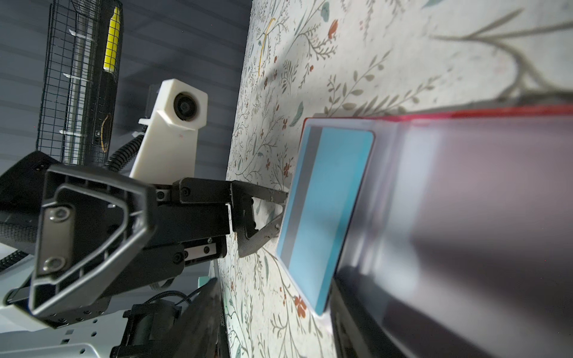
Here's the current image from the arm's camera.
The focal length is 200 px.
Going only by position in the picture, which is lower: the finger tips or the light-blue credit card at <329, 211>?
the finger tips

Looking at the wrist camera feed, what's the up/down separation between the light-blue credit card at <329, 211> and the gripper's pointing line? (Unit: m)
up 0.027 meters

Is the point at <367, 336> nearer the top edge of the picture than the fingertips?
no

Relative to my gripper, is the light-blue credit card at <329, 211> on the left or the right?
right

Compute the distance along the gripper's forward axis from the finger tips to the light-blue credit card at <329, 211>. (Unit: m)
around 0.020 meters

